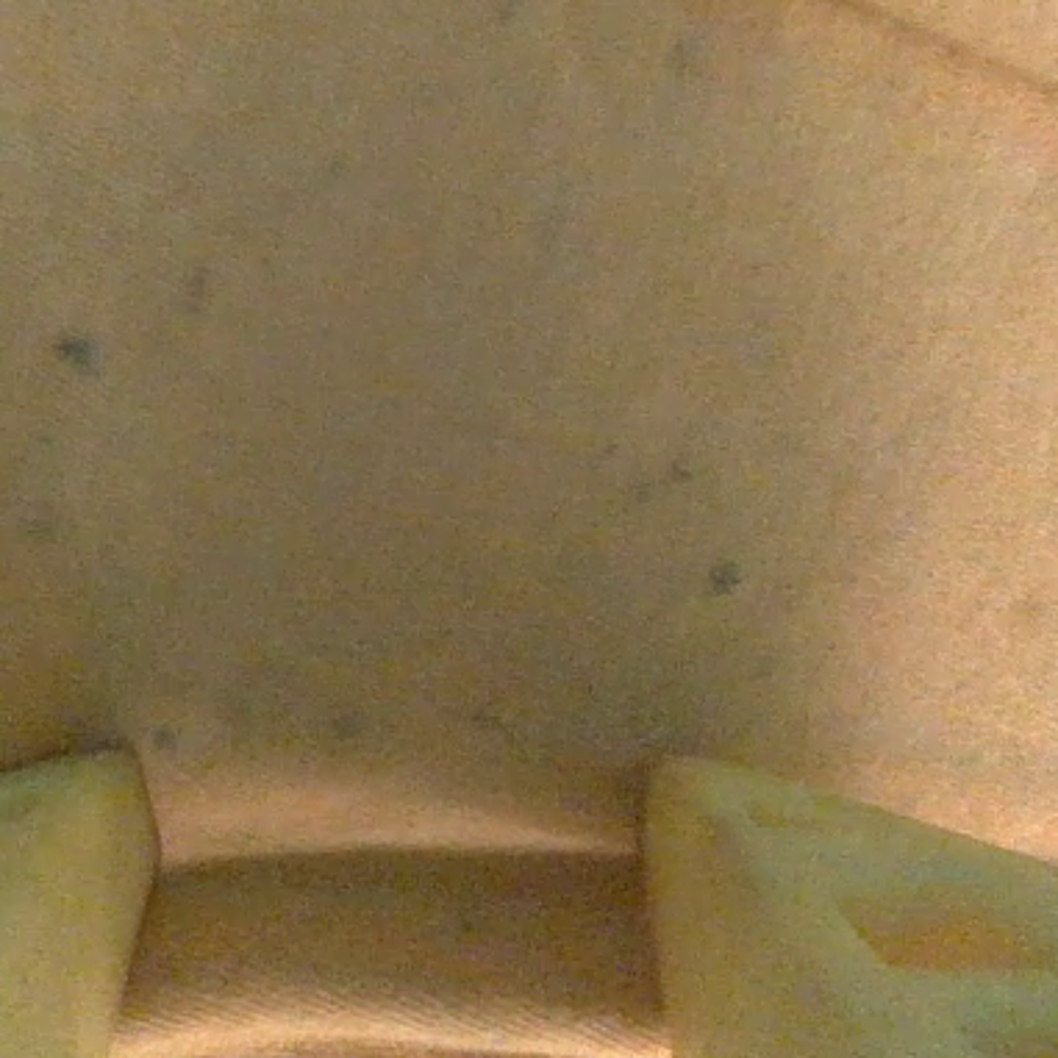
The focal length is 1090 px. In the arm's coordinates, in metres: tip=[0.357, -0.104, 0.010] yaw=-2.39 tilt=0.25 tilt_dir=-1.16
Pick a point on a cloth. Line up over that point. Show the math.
Cloth: at (170, 256)
Going straight down, the gripper lands at: (386, 812)
Offset right in the picture ≈ -0.016 m
Offset up in the picture ≈ 0.048 m
Picture right, in the arm's axes = (cos(yaw), sin(yaw)) = (cos(-2.39), sin(-2.39)) = (-0.731, -0.683)
Picture up, in the arm's axes = (-sin(yaw), cos(yaw)) = (0.683, -0.731)
Move = offset right × picture right + offset up × picture up = -0.016 × (-0.731, -0.683) + 0.048 × (0.683, -0.731) = (0.044, -0.024) m
Target = tip + move = (0.357, -0.104) + (0.044, -0.024) = (0.401, -0.128) m
Distance to move = √(0.044² + (-0.024)²) = 0.050 m
Lined up to begin with (within 0.02 m)? 0.050 ≥ 0.02, so no
